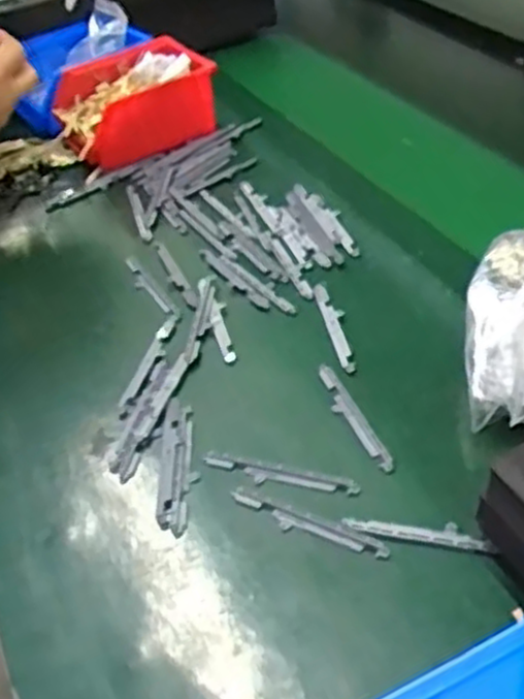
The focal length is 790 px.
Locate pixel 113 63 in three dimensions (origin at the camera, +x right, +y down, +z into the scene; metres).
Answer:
(-0.150, -0.288, 0.782)

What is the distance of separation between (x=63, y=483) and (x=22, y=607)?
7.4 centimetres

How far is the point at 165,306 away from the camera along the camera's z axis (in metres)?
0.59

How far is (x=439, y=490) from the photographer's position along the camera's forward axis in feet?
1.46

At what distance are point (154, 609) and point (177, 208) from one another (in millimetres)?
379

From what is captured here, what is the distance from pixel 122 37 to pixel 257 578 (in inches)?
23.60

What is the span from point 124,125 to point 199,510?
1.402 ft

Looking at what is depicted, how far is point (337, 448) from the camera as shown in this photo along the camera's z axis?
1.558 ft

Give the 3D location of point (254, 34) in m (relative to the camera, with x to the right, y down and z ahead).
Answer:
(-0.010, -0.391, 0.957)

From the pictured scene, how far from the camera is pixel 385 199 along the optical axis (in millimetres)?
649

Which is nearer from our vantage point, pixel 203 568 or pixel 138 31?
pixel 203 568

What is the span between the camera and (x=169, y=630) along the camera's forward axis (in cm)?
39.7

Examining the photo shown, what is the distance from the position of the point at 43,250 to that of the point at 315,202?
0.785 feet

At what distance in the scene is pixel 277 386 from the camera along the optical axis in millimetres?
518

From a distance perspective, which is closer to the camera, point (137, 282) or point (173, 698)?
point (173, 698)

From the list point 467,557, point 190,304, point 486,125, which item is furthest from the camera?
point 486,125

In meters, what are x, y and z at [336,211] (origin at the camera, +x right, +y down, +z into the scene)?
(0.063, -0.116, 0.656)

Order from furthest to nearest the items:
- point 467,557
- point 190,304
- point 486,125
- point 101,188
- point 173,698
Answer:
1. point 486,125
2. point 101,188
3. point 190,304
4. point 467,557
5. point 173,698

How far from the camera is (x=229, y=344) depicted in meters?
0.55

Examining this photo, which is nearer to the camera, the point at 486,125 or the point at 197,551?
the point at 197,551

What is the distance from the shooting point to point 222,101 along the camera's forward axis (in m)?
0.77

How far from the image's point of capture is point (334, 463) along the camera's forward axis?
0.47 metres

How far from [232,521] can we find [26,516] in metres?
0.12
